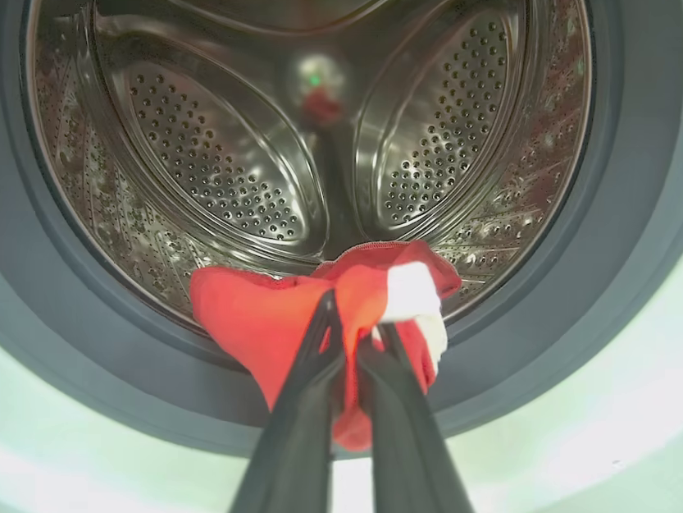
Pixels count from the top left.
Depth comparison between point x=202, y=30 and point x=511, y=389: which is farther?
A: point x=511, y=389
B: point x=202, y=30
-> B
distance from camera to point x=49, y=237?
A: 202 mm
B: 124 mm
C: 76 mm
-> A
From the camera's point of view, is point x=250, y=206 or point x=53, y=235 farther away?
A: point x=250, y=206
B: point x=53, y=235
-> A
